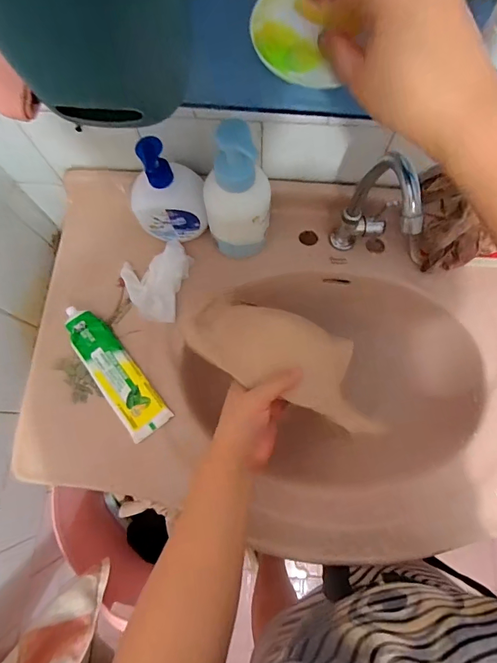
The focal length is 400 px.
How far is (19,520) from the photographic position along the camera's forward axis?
68.1cm

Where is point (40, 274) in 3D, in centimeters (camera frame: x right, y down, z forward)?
(-34.6, -9.5, 65.8)

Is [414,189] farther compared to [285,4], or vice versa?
[414,189]

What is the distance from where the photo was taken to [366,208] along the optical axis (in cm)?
52.2

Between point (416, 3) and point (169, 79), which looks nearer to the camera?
point (416, 3)

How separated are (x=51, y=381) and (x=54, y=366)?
0.068 ft

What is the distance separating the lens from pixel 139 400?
507mm

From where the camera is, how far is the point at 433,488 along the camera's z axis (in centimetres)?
49.8

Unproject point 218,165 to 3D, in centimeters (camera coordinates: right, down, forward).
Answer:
(-3.2, -18.0, 42.9)

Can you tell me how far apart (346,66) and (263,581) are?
94.5 centimetres

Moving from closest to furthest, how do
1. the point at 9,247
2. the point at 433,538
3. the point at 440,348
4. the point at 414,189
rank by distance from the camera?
the point at 414,189
the point at 433,538
the point at 440,348
the point at 9,247

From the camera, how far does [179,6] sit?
0.266 metres

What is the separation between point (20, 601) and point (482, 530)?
753mm

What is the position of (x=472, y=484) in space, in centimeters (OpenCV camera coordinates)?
(27.0, 18.5, 47.8)

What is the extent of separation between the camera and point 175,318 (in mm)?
533

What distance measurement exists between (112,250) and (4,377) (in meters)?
0.260

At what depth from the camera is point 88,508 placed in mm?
866

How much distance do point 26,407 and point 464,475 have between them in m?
0.554

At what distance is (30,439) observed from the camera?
49.8 centimetres

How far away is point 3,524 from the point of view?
643 mm

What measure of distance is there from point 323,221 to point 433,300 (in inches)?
7.44

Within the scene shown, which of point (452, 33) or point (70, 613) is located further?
point (70, 613)

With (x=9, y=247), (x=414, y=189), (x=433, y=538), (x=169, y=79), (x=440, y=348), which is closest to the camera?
(x=169, y=79)
